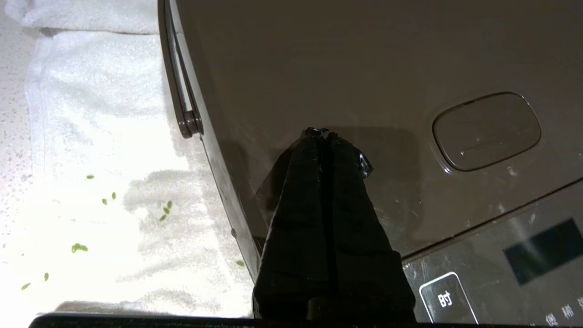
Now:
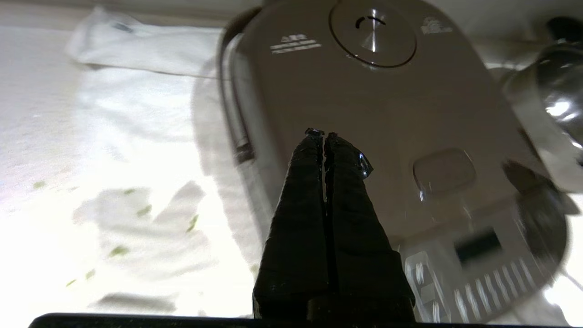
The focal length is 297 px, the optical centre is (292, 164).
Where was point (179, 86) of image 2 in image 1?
[146, 48]
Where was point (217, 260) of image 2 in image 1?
[195, 253]
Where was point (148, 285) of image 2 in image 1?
[116, 285]
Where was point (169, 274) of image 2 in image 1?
[139, 271]
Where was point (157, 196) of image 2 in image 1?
[125, 181]
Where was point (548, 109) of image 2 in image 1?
out of view
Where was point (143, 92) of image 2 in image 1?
[104, 58]
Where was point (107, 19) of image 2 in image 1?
out of view
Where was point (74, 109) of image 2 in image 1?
[27, 84]
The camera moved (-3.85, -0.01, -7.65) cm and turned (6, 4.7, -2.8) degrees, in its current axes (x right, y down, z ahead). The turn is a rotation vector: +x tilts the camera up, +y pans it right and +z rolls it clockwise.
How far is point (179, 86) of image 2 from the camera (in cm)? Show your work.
Same point in image 1: (146, 48)
Lens distortion: small
Without the rotation = (146, 48) rotated by (-6, -4.7, 2.8) degrees = (126, 71)
Disparity in x = 126 - 179 = -53 px
Pixels from centre = 126 - 292 = -166 px
Depth = (focal length * move right - pixels from centre * move ahead) / disparity = (297 * (-3.85) - (-166) * (-7.65)) / (-53) = (-1143.45 - 1269.9) / (-53) = -2413.35 / (-53) = 45.5 cm
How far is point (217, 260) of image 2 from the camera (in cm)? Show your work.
Same point in image 1: (195, 253)
Lens distortion: small
Without the rotation = (195, 253) rotated by (-6, -4.7, 2.8) degrees = (157, 286)
Disparity in x = 157 - 217 = -60 px
Pixels from centre = 157 - 292 = -135 px
Depth = (focal length * move right - pixels from centre * move ahead) / disparity = (297 * (-3.85) - (-135) * (-7.65)) / (-60) = (-1143.45 - 1032.75) / (-60) = -2176.2 / (-60) = 36.3 cm
